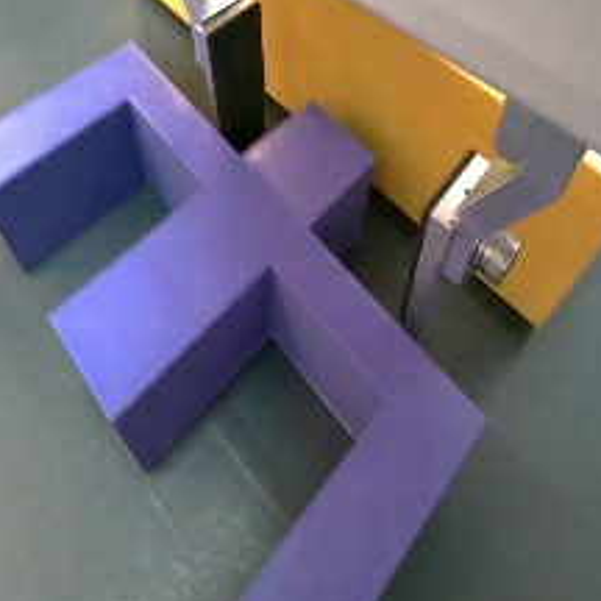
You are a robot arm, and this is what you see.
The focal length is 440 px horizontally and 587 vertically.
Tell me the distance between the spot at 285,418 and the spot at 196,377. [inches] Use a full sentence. The distance separating the spot at 285,418 and the spot at 196,377 is roughly 1.2 in.
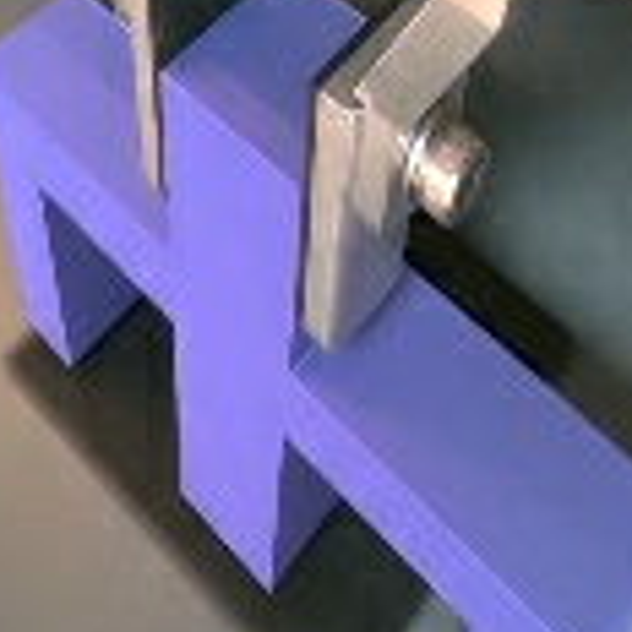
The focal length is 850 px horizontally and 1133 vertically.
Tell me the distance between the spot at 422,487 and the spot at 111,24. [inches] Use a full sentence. The distance separating the spot at 422,487 and the spot at 111,24 is roughly 4.2 in.
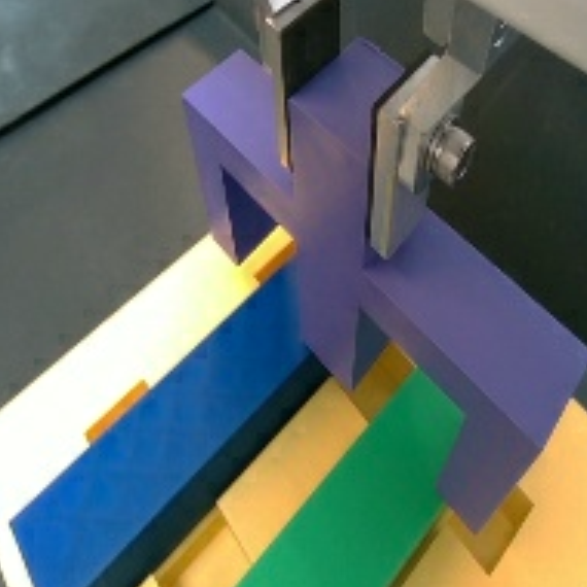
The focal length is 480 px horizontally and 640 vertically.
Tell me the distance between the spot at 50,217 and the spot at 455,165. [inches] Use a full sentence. The distance separating the spot at 50,217 and the spot at 455,165 is roughly 13.2 in.
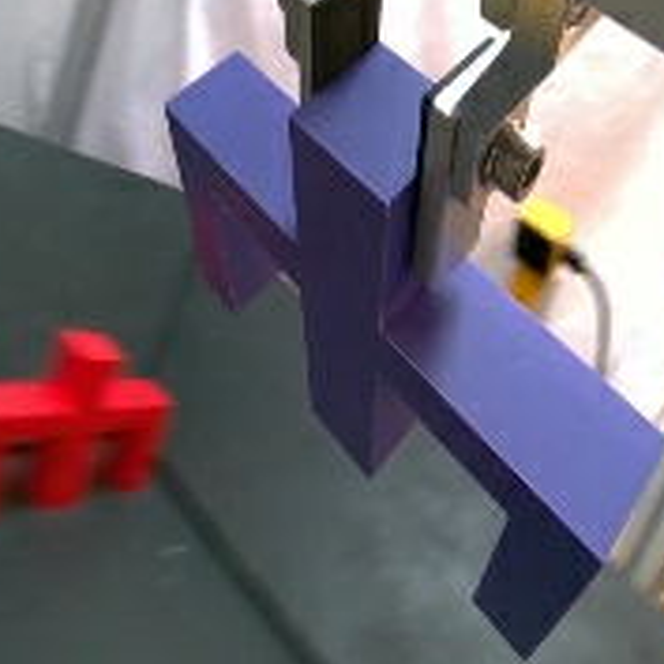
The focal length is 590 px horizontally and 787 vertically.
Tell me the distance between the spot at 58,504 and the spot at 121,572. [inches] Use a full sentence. The distance separating the spot at 58,504 and the spot at 121,572 is roughly 2.6 in.
